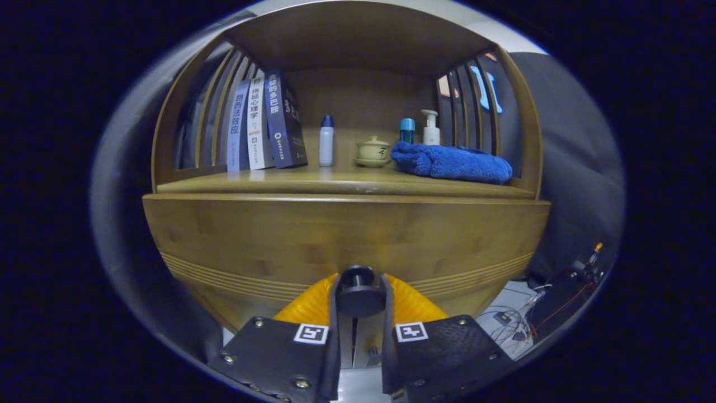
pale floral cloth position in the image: not in view
folded blue towel pixel: [453, 162]
camera proximity the blue cap seen at [328, 121] vs the spot at pixel [387, 270]: spot at pixel [387, 270]
camera depth of the small lidded teacup (cm): 37.6
front-most of the spot at pixel [420, 176], the spot at pixel [376, 104]: spot at pixel [420, 176]
